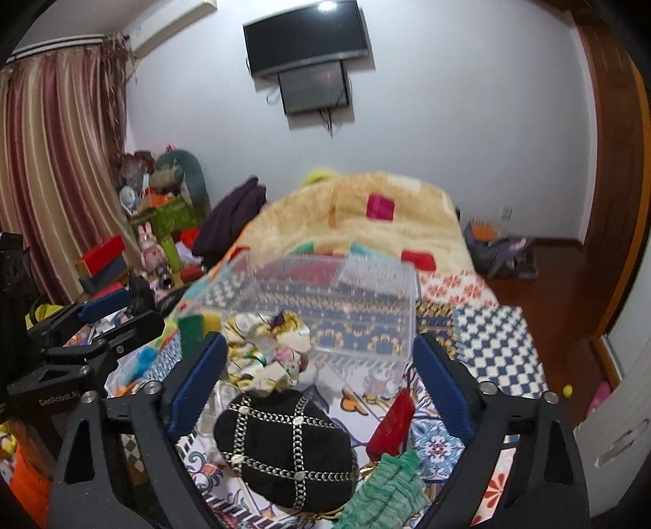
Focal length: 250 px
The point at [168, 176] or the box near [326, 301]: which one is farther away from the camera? the point at [168, 176]
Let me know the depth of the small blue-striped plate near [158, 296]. This photo doesn't show any small blue-striped plate.
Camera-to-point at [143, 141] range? 1.63 m
